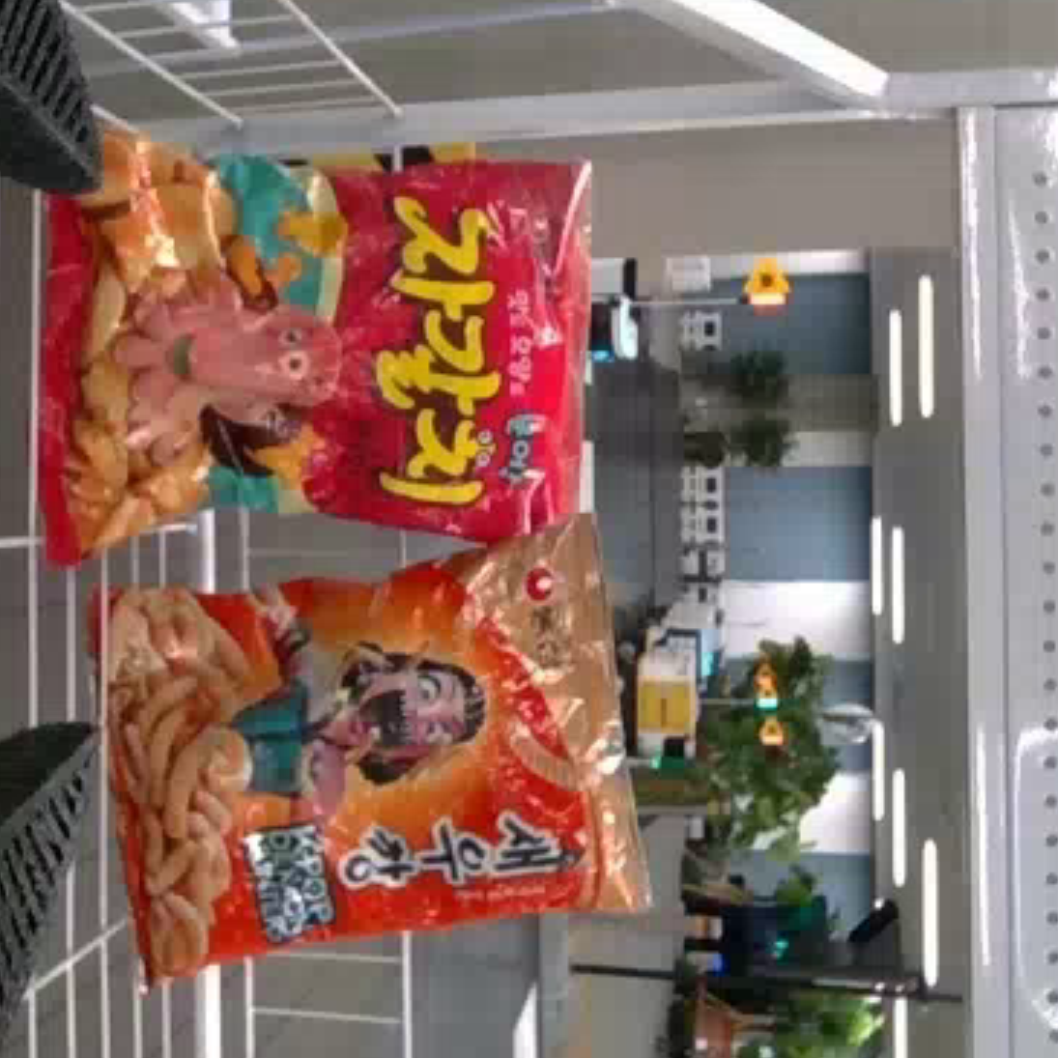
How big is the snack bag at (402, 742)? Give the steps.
Physical span ≈ 20.8 cm
Opposite edges: (110, 785), (618, 712)
Span in the image = √((618 − 110)² + (785 − 712)²) = 513 px
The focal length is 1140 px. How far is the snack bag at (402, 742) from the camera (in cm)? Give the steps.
Depth = focal length × physical span ÷ span in the image = 1140 × 20.8 ÷ 513 = 46.2 cm
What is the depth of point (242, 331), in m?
0.418
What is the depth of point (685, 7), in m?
0.374
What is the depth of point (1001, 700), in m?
0.466
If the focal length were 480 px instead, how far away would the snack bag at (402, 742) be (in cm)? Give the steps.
Depth = focal length × physical span ÷ span in the image = 480 × 20.8 ÷ 513 = 19.5 cm
